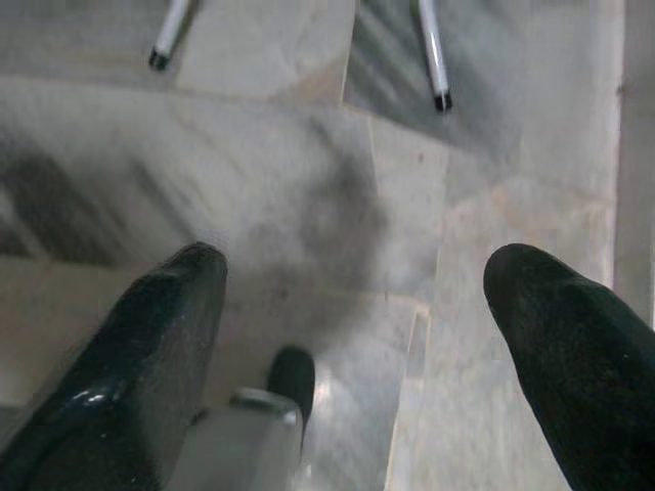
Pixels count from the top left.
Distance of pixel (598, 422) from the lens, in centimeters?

6.3 centimeters

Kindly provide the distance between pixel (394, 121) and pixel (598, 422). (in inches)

27.4 inches

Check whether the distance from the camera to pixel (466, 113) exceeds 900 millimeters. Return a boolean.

False

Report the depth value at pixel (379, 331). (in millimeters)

655 millimeters

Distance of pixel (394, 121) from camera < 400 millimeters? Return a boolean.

False

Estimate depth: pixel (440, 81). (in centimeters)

68.8 centimeters

